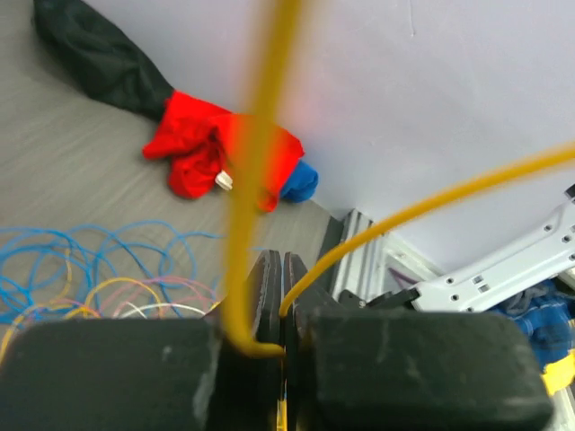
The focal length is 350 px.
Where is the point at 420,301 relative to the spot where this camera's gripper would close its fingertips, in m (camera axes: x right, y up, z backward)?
(0.147, -0.074, -0.235)

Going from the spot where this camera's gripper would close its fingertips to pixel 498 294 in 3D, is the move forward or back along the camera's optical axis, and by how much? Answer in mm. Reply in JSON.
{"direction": "forward", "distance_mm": 216}

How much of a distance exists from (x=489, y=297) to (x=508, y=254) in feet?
0.164

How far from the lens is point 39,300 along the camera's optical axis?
0.332 meters

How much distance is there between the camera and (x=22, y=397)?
0.096 feet

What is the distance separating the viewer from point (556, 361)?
24.79 inches

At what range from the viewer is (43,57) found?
0.518 m

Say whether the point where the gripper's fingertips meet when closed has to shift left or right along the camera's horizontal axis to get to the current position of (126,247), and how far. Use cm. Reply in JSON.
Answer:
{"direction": "left", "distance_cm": 18.6}

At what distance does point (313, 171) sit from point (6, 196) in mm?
397

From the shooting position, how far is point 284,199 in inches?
24.43

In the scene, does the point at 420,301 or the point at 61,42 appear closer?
the point at 420,301

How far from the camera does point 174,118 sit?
51.7 cm

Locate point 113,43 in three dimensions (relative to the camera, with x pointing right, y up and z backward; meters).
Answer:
(-0.268, 0.266, -0.534)

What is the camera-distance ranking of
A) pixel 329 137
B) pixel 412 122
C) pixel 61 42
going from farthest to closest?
pixel 329 137, pixel 412 122, pixel 61 42

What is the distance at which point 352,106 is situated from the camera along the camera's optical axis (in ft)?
1.954

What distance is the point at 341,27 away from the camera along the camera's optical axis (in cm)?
52.9

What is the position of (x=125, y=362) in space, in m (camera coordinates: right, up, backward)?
(-0.014, -0.013, -0.031)

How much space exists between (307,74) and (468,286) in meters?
0.408

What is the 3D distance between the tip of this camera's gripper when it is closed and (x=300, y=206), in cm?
48.7

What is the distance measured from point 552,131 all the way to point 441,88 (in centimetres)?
18.1

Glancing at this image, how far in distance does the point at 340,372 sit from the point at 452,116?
24.24 inches

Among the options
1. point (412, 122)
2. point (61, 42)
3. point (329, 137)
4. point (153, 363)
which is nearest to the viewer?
point (153, 363)

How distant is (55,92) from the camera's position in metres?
0.490

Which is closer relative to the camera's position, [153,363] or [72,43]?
[153,363]

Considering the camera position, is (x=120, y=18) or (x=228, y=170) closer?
(x=228, y=170)

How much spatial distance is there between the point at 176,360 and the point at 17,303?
0.382 m

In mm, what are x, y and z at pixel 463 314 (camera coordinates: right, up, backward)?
(17, -10, -35)
